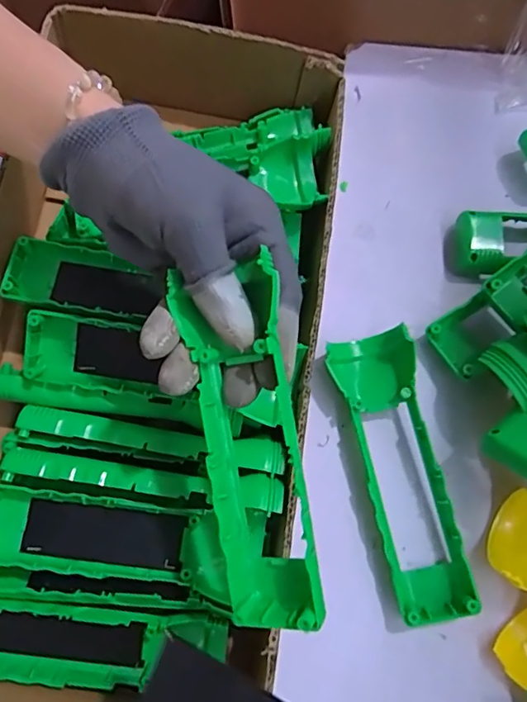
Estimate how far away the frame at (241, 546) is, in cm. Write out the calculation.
Opposite edges: (241, 264), (293, 630)
Physical size ≈ 16.4 cm
Size in the image = √((293 - 241)² + (630 - 264)²) = 370 px
Focal length ≈ 520 px
Depth = focal length · physical size / size in the image = 520 · 16.4 / 370 = 23.0 cm
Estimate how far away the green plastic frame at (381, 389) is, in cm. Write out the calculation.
Opposite edges: (367, 336), (441, 622)
Physical size ≈ 17.0 cm
Size in the image = √((441 - 367)² + (622 - 336)²) = 295 px
Depth = focal length · physical size / size in the image = 520 · 17.0 / 295 = 30.0 cm
